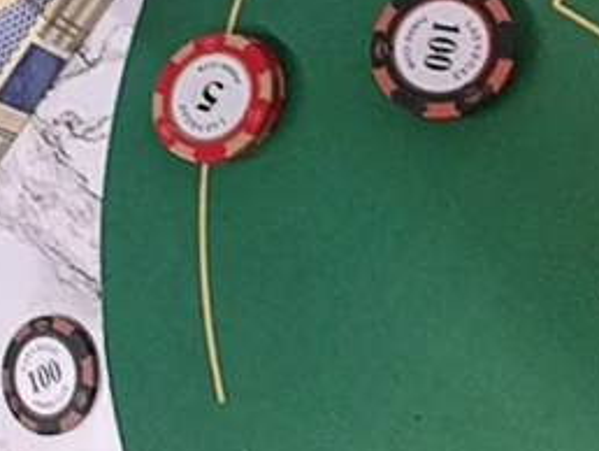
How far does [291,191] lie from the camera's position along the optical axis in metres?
0.23

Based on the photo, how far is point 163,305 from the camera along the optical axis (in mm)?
239

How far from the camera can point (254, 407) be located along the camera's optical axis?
222 millimetres

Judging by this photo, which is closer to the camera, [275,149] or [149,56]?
[275,149]

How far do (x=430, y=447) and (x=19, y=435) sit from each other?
0.459 feet

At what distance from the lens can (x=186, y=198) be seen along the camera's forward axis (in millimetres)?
242

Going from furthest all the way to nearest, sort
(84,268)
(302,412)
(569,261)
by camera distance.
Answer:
1. (84,268)
2. (302,412)
3. (569,261)

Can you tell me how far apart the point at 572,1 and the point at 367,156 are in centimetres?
7.2

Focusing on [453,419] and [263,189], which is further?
[263,189]

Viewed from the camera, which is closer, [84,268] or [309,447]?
[309,447]

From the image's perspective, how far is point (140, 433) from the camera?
9.23 inches

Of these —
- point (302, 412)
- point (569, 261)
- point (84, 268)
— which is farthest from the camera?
point (84, 268)

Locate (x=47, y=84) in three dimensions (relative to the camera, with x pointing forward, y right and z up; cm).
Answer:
(27.2, -8.9, 5.0)

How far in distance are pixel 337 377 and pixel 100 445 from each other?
3.25 inches

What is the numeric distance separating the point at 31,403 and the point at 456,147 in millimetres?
158

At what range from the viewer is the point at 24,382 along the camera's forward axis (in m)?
0.25

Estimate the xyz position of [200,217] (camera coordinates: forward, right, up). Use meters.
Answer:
(0.239, -0.030, 0.002)

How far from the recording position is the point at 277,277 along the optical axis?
0.23 meters

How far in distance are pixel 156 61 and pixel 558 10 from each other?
12.7 centimetres

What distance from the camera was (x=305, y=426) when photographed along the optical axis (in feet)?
0.71

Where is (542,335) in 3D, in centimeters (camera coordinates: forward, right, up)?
(19.6, 6.2, -2.8)

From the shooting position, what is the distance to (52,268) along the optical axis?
260mm

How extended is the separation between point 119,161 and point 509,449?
0.487ft
